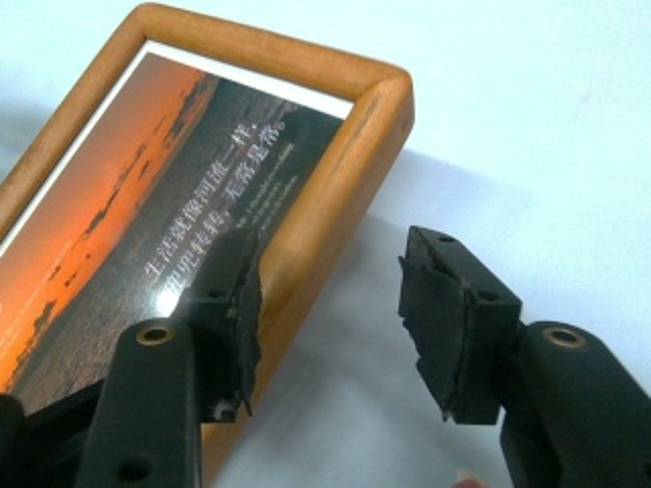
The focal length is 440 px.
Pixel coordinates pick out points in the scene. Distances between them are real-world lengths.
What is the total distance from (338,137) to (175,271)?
60mm

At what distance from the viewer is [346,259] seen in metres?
0.167

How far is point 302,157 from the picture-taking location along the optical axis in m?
0.129

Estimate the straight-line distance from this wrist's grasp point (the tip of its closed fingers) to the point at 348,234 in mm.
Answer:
20

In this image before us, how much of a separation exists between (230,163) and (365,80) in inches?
1.83

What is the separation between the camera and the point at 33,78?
256mm

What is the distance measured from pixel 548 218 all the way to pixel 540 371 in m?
0.121

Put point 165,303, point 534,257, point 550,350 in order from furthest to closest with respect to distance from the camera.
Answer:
point 534,257
point 165,303
point 550,350

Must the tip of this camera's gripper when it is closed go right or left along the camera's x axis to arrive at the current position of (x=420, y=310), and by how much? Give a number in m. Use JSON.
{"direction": "right", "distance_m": 0.021}

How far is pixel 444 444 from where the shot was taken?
0.430 feet

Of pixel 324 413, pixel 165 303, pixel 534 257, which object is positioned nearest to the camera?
pixel 165 303

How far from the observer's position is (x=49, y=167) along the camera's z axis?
0.151 meters

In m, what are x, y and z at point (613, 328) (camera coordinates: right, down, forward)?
(0.089, 0.026, 0.145)

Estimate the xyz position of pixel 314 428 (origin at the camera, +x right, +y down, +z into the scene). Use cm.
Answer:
(-0.4, 5.7, 13.6)

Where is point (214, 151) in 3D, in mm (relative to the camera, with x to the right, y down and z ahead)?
(-35, -29, 137)

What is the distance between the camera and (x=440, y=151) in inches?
7.57

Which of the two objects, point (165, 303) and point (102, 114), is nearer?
point (165, 303)

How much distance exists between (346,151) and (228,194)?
0.037 meters

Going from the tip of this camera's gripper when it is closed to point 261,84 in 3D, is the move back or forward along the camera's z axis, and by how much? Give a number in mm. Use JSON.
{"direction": "forward", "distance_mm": 29}

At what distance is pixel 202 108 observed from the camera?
0.145 m

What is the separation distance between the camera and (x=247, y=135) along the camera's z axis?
13.6 centimetres

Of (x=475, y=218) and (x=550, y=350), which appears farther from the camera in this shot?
(x=475, y=218)

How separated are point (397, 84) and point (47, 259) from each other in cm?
12.2

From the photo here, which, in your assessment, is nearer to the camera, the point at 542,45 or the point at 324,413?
the point at 324,413

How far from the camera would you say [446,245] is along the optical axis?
95 millimetres

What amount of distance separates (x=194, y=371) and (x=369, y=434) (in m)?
0.088

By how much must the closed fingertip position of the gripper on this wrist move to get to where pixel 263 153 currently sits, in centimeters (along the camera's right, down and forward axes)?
(-1.8, -3.4, 2.0)
